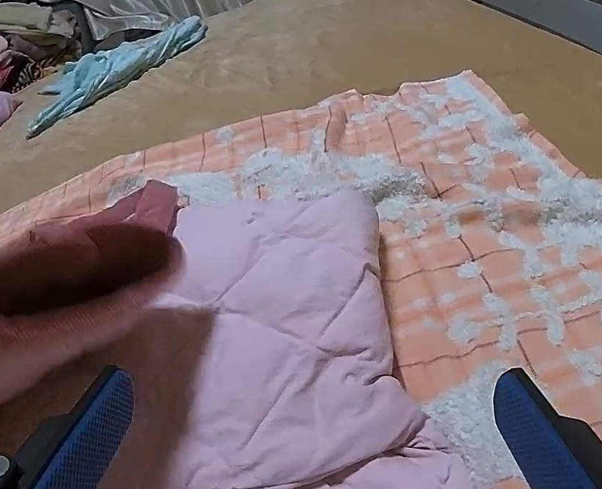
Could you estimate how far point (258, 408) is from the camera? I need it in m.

About 0.218 m.

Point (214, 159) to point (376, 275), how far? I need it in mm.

304 mm

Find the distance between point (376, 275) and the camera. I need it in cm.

The depth is 26.9 cm.

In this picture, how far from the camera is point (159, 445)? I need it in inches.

Close to 8.4 in.

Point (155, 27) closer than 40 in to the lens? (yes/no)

No

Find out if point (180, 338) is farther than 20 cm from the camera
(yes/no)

Yes

